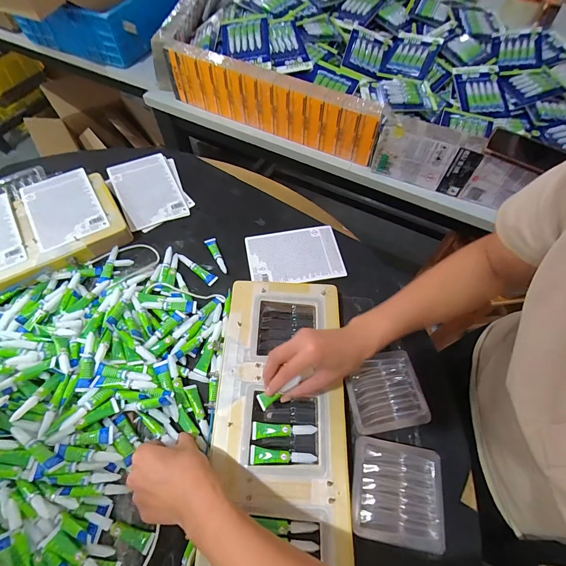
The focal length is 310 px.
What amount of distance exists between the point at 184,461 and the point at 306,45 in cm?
90.3

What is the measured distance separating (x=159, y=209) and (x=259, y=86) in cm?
33.6

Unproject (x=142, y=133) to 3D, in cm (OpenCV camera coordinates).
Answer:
(-62.7, -66.5, 139.0)

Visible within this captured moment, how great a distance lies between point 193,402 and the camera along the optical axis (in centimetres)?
43.7

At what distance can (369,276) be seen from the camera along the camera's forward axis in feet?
1.843

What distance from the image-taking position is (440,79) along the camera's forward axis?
782mm

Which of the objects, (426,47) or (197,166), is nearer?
(197,166)

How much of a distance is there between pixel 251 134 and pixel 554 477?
0.766 metres

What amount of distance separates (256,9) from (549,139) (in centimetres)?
76.1

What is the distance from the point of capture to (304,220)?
2.029 ft

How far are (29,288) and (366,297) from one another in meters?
0.569

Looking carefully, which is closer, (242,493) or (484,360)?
(242,493)

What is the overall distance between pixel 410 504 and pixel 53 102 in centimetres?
177.8

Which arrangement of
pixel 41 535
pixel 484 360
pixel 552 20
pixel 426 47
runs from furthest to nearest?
pixel 552 20 → pixel 426 47 → pixel 484 360 → pixel 41 535

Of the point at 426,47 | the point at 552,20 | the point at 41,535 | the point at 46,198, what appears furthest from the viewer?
the point at 552,20

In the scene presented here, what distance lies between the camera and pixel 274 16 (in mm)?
785

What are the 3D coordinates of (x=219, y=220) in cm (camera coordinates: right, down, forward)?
(-12.6, -12.4, 61.6)

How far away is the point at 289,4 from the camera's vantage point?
805 mm

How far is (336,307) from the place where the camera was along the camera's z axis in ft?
1.629

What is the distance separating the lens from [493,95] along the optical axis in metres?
0.768

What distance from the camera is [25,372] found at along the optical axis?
0.407m

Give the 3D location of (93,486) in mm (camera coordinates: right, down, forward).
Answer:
(-226, 243, 373)

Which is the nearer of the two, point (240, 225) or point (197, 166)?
point (240, 225)
